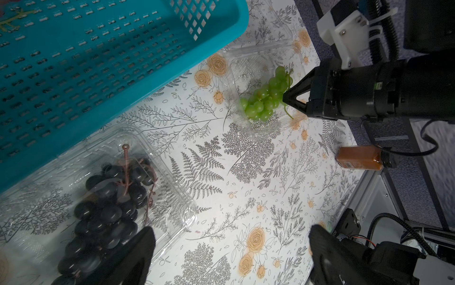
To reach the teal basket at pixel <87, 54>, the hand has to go left.
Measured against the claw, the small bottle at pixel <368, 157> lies right.
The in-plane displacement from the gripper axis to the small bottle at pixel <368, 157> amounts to 309 mm to the right and 102 mm down.
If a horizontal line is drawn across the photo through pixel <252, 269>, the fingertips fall above it.
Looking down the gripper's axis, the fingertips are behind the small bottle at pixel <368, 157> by 239 mm.
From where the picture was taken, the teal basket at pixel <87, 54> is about 202 mm away.
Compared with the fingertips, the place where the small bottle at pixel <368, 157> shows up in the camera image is higher.
